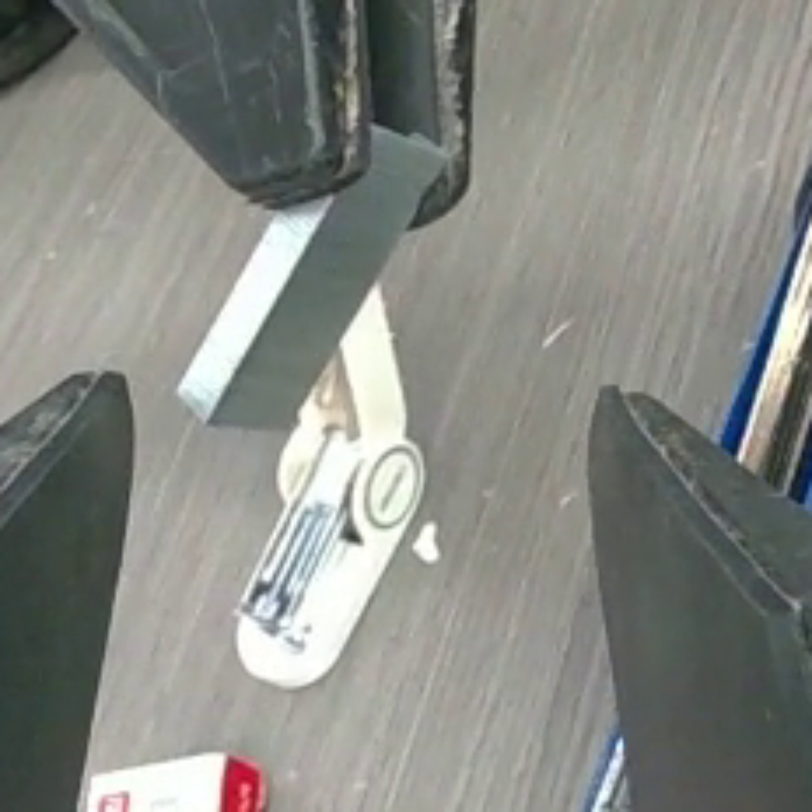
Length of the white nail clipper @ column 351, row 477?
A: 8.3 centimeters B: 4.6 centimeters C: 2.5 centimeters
A
